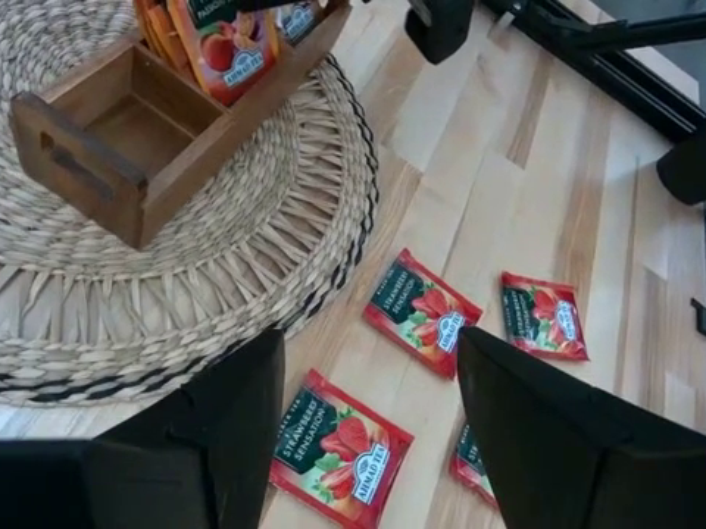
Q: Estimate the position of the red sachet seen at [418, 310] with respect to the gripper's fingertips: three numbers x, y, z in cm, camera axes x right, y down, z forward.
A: [5.0, 1.0, 21.7]
